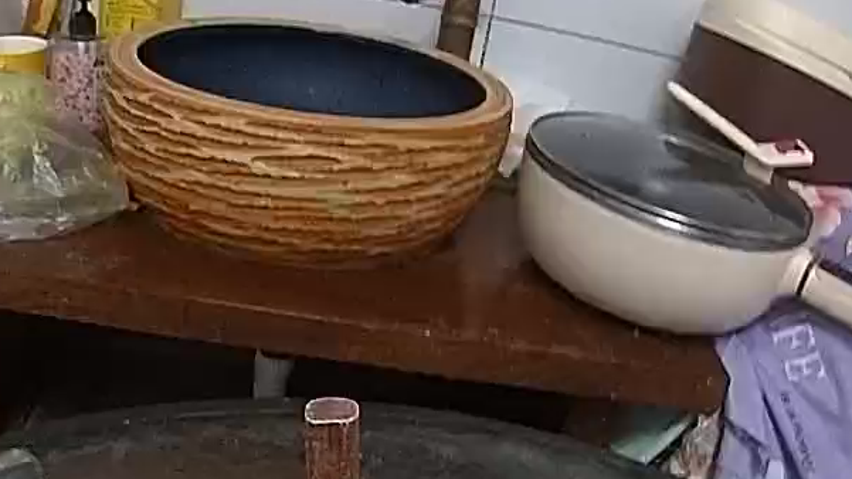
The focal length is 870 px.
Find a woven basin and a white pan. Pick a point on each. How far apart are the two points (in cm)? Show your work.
Woven basin: at (279, 142), depth: about 65.1 cm
White pan: at (658, 226), depth: about 65.9 cm
Difference across the image: about 30.5 cm
Depth difference = 65.9 - 65.1 = 0.8 cm
Total distance = sqrt(difference across the image^2 + depth difference^2) = sqrt(30.5^2 + 0.8^2) = 30.5 cm
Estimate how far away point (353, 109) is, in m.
0.943
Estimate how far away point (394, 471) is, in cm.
53.8
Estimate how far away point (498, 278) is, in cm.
78.3
